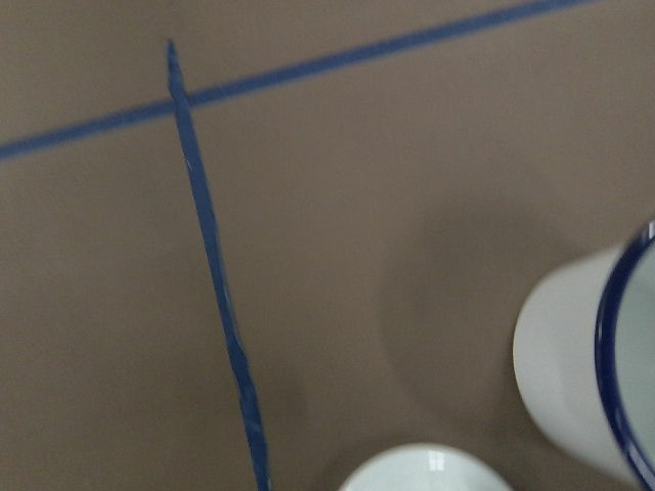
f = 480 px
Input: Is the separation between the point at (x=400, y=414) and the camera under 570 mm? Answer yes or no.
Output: yes
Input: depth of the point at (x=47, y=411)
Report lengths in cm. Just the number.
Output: 24.0
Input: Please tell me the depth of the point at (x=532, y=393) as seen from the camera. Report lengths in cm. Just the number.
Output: 21.4
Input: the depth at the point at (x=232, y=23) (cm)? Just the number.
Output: 27.3
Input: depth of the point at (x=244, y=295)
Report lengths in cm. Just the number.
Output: 24.8
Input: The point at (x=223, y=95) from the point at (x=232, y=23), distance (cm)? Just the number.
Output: 4.5
